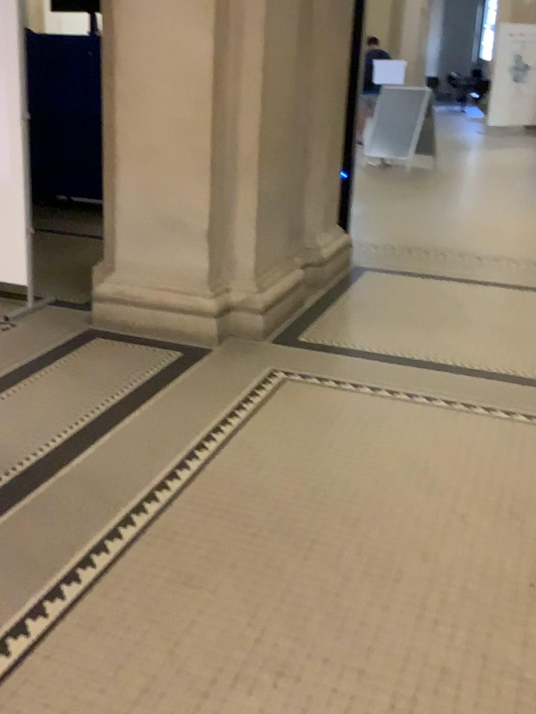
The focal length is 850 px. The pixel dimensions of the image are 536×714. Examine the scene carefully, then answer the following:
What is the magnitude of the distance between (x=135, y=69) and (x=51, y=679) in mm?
2883

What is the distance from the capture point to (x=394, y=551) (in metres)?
2.60

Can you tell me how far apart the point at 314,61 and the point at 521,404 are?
2093mm

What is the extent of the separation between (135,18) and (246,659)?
9.76 ft

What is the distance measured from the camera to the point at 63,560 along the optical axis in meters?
2.45

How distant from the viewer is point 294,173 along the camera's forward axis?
14.9 ft

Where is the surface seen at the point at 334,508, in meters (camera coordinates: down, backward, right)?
(0.49, -2.82, 0.21)

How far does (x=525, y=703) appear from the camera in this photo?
80.5 inches

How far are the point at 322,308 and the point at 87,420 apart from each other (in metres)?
1.84

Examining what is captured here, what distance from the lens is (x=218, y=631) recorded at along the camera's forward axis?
221 centimetres

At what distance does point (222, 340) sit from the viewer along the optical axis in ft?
13.9

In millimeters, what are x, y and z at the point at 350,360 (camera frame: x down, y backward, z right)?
(16, -4109, 393)

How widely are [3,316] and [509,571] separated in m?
2.98

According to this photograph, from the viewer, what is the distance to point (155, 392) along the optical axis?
12.0 ft

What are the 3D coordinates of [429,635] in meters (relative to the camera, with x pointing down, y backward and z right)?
(0.71, -2.25, 0.41)

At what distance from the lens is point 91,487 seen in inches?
112

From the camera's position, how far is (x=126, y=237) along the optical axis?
4247 mm

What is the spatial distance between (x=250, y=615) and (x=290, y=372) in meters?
1.76
